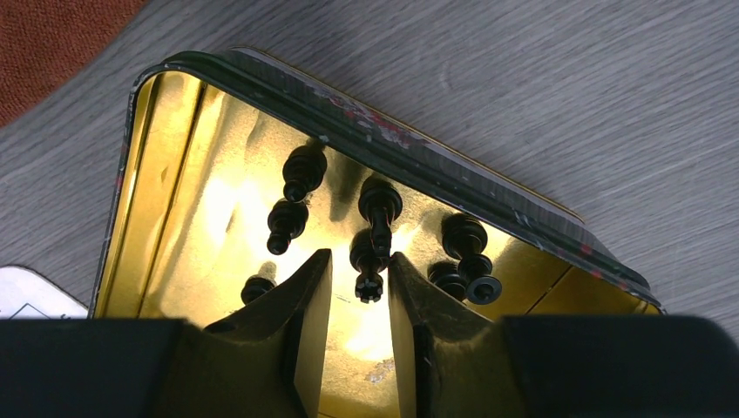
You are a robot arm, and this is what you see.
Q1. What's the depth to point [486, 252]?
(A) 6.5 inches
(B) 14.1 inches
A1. A

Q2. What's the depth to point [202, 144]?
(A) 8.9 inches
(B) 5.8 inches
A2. B

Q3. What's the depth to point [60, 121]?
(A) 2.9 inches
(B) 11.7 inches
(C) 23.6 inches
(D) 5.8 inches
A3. D

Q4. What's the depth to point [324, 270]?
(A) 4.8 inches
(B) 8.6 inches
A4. A

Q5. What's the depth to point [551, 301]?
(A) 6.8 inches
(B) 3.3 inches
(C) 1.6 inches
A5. A

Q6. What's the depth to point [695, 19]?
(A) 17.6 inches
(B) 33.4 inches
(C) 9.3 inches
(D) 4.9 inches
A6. D

